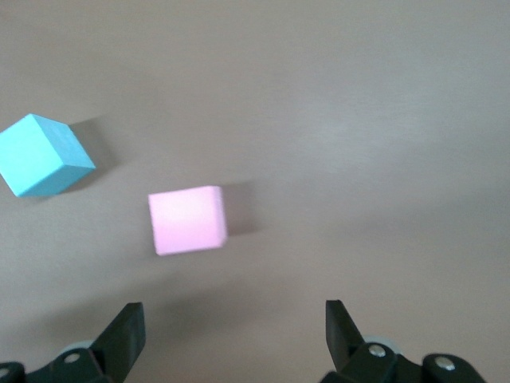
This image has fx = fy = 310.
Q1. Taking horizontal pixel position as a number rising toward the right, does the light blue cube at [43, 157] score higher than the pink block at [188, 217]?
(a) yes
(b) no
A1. (b)

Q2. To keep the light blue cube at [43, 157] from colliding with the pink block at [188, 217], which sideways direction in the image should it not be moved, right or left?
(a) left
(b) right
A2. (b)

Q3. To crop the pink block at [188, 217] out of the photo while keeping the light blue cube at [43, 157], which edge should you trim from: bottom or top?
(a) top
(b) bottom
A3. (b)

